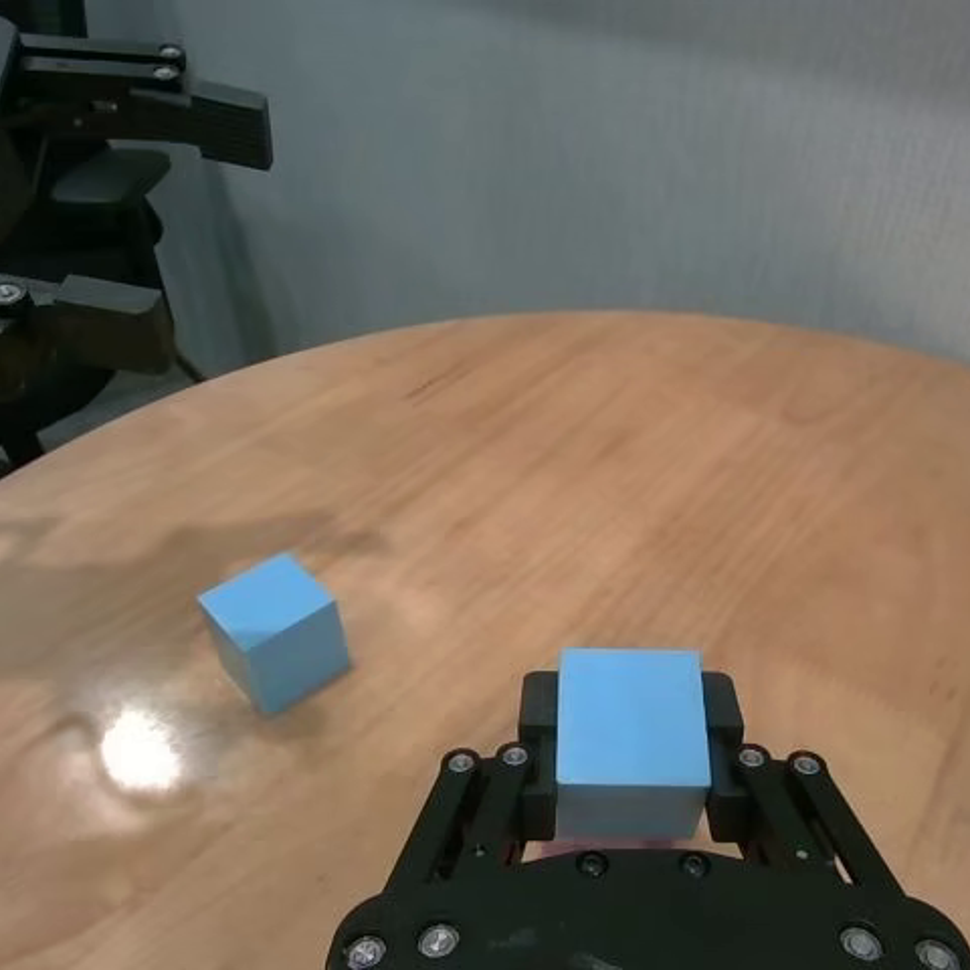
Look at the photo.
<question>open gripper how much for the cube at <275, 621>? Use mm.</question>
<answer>about 40 millimeters</answer>
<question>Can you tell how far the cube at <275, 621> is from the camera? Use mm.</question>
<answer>about 231 millimeters</answer>
